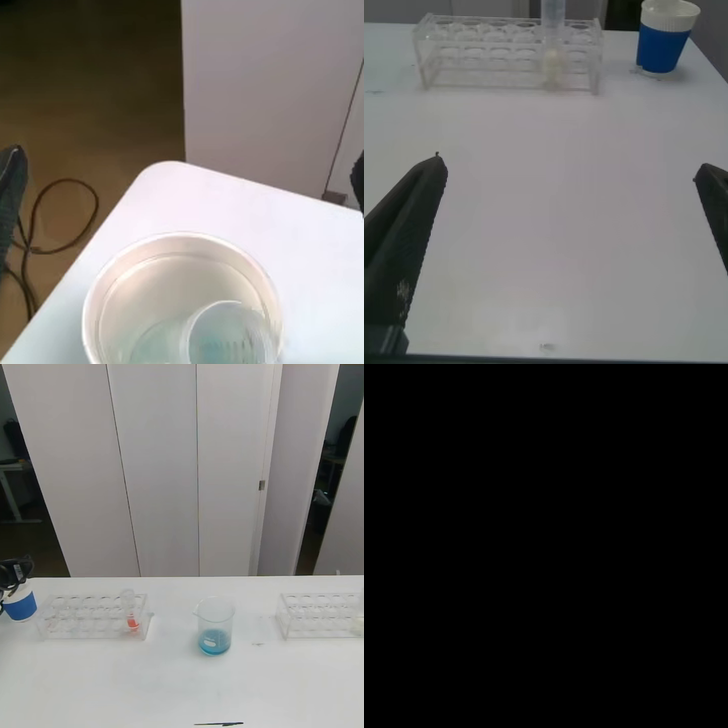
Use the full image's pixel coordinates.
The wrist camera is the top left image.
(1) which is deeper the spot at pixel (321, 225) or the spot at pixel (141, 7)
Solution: The spot at pixel (141, 7).
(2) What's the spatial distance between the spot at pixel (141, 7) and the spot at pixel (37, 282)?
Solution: About 70.0 inches.
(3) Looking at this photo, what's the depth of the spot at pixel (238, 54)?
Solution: About 37.1 inches.
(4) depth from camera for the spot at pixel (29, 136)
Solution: About 64.3 inches.
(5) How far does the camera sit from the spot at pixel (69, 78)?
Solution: About 75.8 inches.
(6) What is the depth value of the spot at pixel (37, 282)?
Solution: About 46.0 inches.
